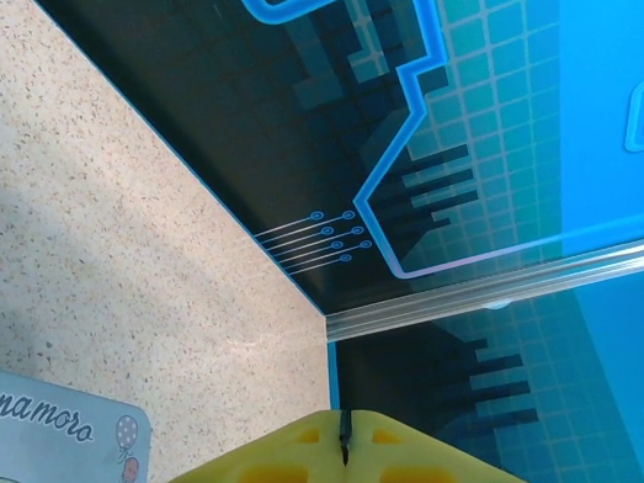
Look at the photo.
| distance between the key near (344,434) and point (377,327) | 30.7 in |
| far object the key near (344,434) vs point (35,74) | Point (35,74) |
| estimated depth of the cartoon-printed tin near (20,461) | 7.7 in |
